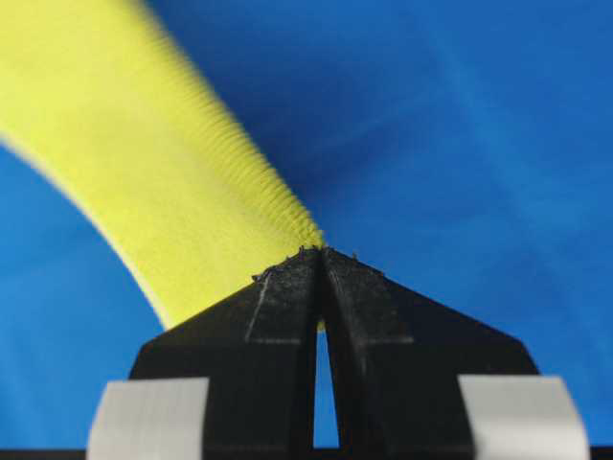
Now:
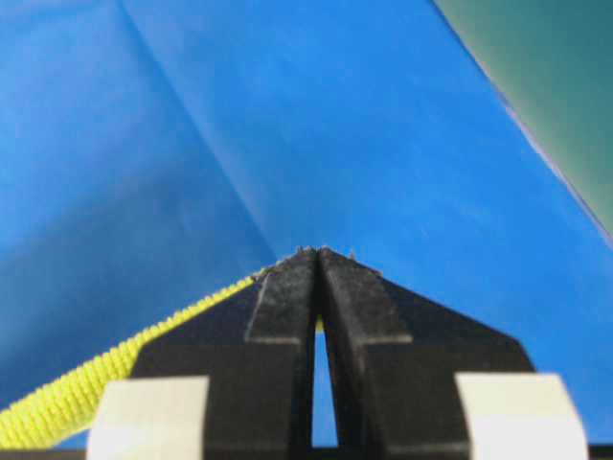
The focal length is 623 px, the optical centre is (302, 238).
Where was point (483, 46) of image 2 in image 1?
out of view
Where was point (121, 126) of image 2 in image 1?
out of view
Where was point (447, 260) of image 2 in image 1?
[608, 36]
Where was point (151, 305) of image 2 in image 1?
[306, 53]
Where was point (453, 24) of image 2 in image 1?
out of view
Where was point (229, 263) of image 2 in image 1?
[385, 19]
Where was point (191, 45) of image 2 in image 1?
out of view
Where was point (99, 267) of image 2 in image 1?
[256, 13]
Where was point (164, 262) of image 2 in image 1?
[320, 13]
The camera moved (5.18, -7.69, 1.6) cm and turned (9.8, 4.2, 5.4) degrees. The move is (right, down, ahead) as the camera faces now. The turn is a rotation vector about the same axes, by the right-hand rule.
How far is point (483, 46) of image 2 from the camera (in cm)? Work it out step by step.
Same point in image 1: out of view, so can't triangulate
Estimated depth ≈ 39.6 cm
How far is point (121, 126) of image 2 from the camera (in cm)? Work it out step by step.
Same point in image 1: out of view, so can't triangulate
Estimated depth ≈ 36.8 cm
